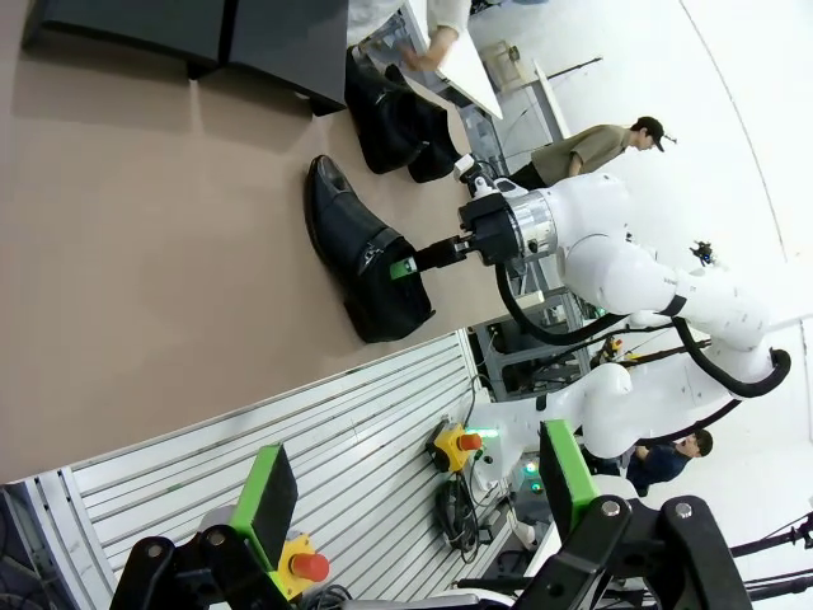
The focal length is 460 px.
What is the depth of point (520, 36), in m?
4.081
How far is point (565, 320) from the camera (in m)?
2.858
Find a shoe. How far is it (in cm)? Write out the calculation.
Location: (357, 247)
Endpoints: (317, 157), (408, 335)
Span in the image = sqrt((408 - 317)^2 + (335 - 157)^2) = 200 px
Actual span: about 26.9 cm
Distance = focal length * actual span / span in the image = 460 * 26.9 / 200 = 61.9 cm
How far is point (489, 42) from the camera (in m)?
4.301
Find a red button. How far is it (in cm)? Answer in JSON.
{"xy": [309, 566], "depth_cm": 50.7}
